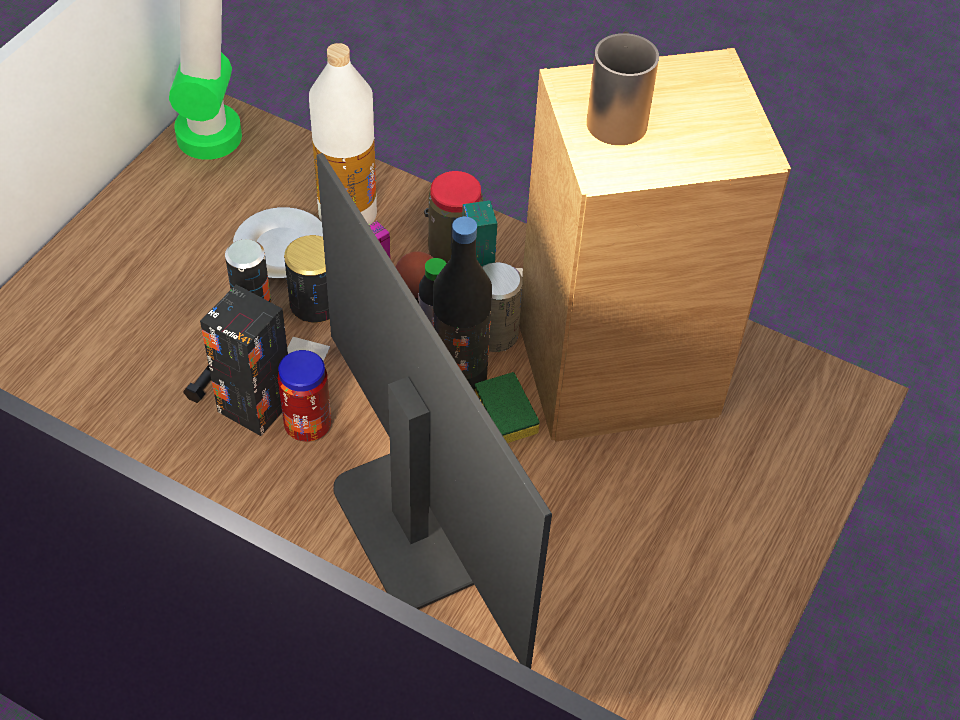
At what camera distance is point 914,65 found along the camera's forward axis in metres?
3.40

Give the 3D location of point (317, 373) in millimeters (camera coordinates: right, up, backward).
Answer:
(-206, -17, -1803)

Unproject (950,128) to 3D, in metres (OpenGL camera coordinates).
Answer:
(1.080, 0.531, -3.265)

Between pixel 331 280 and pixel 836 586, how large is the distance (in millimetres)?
1209

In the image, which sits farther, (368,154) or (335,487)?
(368,154)

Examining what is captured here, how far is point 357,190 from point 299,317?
0.677 feet

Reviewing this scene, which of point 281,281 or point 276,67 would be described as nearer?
point 281,281

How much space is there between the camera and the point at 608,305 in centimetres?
169.4

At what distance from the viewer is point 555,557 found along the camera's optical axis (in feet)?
5.89

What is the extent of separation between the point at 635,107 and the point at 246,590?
25.97 inches

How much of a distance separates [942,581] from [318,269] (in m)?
1.31

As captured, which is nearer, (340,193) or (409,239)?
(340,193)

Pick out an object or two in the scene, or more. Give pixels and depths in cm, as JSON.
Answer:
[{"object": "sponge", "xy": [508, 406], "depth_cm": 190.3}, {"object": "box", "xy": [245, 357], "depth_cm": 176.3}]

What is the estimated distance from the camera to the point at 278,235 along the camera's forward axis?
2.11 m

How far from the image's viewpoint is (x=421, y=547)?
1786 mm

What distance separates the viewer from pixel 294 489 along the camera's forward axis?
1845 millimetres

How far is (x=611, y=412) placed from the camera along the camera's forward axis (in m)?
1.88

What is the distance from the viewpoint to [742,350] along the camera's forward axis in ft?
6.59
